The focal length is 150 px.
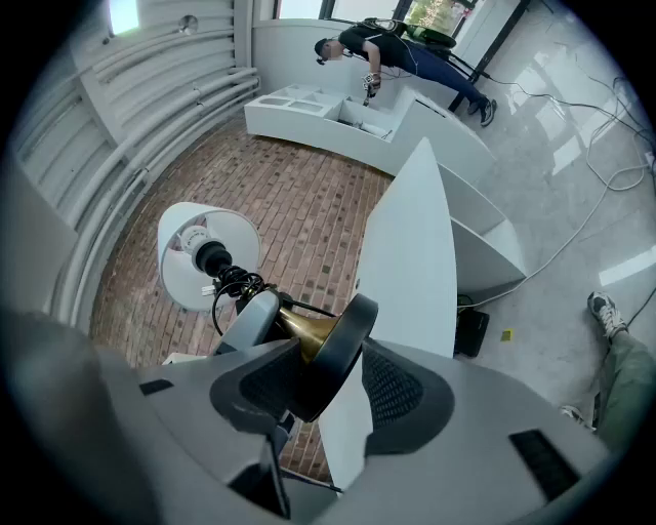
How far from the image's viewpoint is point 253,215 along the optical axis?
2.825ft

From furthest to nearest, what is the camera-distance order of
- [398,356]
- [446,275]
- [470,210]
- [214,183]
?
[214,183], [470,210], [446,275], [398,356]

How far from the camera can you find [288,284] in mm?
776

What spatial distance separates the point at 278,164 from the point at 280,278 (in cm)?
88.3

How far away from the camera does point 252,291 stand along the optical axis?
171 mm

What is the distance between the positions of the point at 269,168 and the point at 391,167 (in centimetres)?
95.2

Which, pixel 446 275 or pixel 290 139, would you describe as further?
pixel 290 139

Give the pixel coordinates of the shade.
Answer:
(177, 227)

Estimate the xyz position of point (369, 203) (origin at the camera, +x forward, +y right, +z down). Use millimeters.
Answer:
(1069, 283, -428)

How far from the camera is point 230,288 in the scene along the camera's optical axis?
0.175 m

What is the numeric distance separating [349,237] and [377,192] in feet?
1.680

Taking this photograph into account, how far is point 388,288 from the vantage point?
48.0 centimetres

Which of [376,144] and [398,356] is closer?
[398,356]

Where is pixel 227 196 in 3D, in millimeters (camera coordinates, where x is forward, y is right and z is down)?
(870, -685, -437)

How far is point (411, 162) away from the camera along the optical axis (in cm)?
55.2

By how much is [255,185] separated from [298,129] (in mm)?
568

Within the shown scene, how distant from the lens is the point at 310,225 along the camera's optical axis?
35.95 inches

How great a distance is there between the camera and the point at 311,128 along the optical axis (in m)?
0.952
